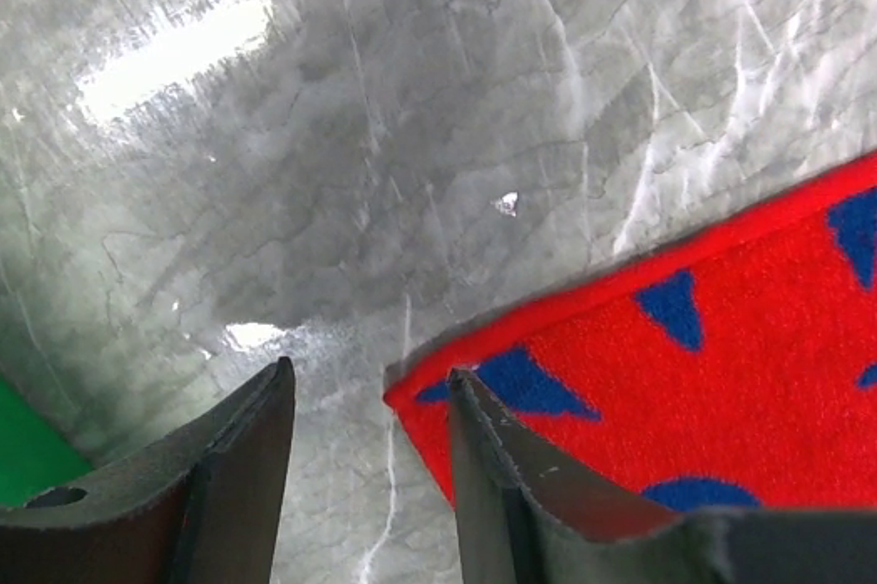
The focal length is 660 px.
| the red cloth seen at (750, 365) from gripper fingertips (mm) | 111 |
